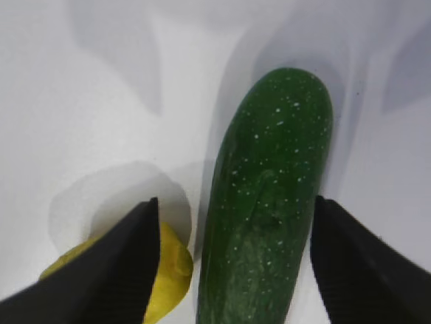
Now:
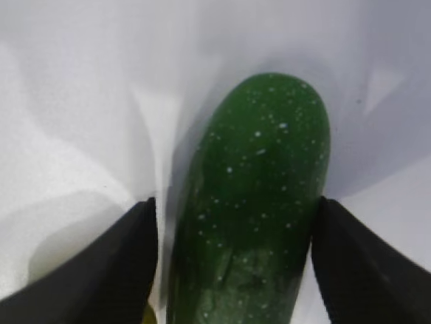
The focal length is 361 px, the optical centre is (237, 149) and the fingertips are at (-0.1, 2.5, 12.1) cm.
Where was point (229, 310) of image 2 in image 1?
[253, 244]
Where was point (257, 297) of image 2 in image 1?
[275, 235]
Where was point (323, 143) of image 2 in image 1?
[327, 119]
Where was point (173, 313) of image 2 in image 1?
[209, 251]
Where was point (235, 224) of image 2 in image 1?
[259, 177]
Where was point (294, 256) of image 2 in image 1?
[303, 205]
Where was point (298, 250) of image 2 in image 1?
[306, 200]
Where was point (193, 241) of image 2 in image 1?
[227, 191]
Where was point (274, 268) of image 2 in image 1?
[288, 213]
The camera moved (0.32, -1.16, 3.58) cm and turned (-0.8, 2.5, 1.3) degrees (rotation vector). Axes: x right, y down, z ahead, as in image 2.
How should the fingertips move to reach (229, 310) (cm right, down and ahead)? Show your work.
Same point in image 1: (253, 244)
Lens distortion: small
With the camera's turn undone = (253, 244) rotated by (0.8, -2.5, -1.3) degrees = (239, 238)
Parallax in y = 238 - 310 = -72 px
Pixels from centre = 238 - 149 = 89 px
Depth = (focal length * move down - pixels from centre * move ahead) / parallax = (361 * (-1.16) - 89 * 3.58) / (-72) = (-418.76 - 318.62) / (-72) = -737.38 / (-72) = 10.2 cm
Right of the camera = (x - centre x) * depth / focal length = (229 - 237) * 10.2 / 361 = -0.2 cm
Down from the camera = (y - centre y) * depth / focal length = (310 - 149) * 10.2 / 361 = 4.5 cm
Offset = (right, down, depth) - fingertips = (-0.2, 4.5, 10.2) - (-0.1, 2.5, 12.1) = (-0.1, 2.0, -1.9) cm
Would closing now pinch that exact spot? maybe
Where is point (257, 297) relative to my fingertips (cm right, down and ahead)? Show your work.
Same point in image 1: (275, 235)
Lens distortion: small
With the camera's turn undone = (275, 235) rotated by (0.8, -2.5, -1.3) degrees = (261, 229)
Parallax in y = 229 - 297 = -68 px
Pixels from centre = 229 - 149 = 80 px
Depth = (focal length * move down - pixels from centre * move ahead) / parallax = (361 * (-1.16) - 80 * 3.58) / (-68) = (-418.76 - 286.4) / (-68) = -705.16 / (-68) = 10.4 cm
Right of the camera = (x - centre x) * depth / focal length = (257 - 237) * 10.4 / 361 = 0.6 cm
Down from the camera = (y - centre y) * depth / focal length = (297 - 149) * 10.4 / 361 = 4.3 cm
Offset = (right, down, depth) - fingertips = (0.6, 4.3, 10.4) - (-0.1, 2.5, 12.1) = (0.7, 1.8, -1.7) cm
Would closing now pinch that exact spot? yes
